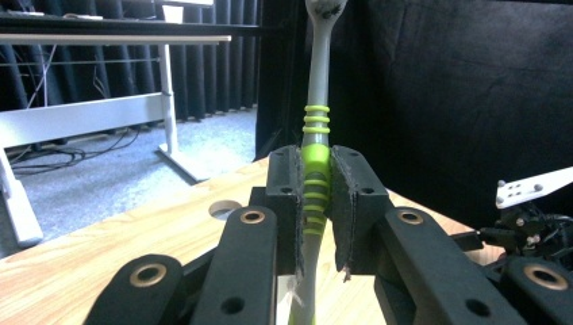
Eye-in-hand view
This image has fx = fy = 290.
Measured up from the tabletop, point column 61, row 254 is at 0.0 cm.
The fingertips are 21.5 cm off the tabletop.
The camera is 27.5 cm above the tabletop.
